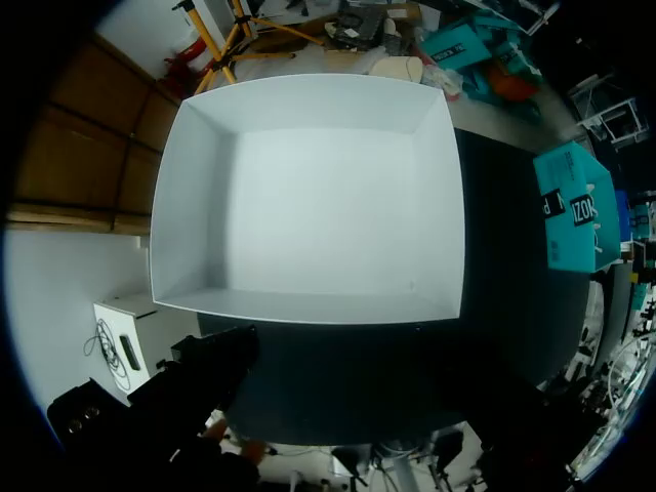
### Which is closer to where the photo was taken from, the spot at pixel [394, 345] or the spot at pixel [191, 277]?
the spot at pixel [191, 277]

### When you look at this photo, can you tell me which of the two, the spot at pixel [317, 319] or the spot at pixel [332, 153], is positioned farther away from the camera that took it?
the spot at pixel [332, 153]

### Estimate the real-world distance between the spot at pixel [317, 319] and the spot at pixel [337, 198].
approximately 20.1 centimetres

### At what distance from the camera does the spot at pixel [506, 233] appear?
approximately 34.4 centimetres

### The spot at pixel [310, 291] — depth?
approximately 34.4 centimetres

